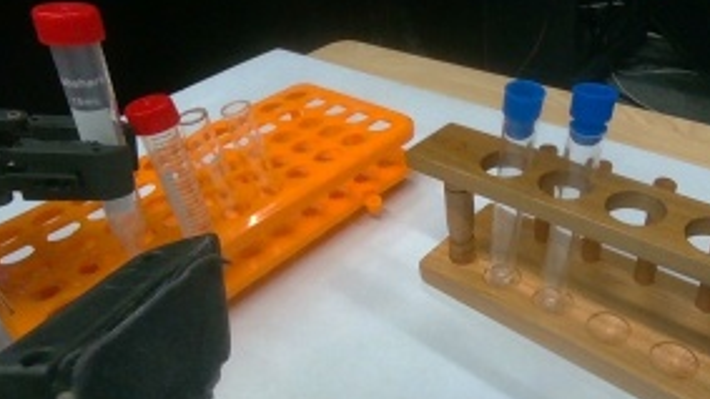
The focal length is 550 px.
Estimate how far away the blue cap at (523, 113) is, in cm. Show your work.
True size ≈ 2.2 cm
Edge pixels: (523, 81), (523, 136)
Size in the image = 136 − 81 = 55 px
Distance from the camera = focal length × true size / size in the image = 550 × 2.2 / 55 = 22.0 cm
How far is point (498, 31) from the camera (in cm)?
155.6
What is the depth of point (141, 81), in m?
1.107
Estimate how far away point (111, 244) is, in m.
0.281
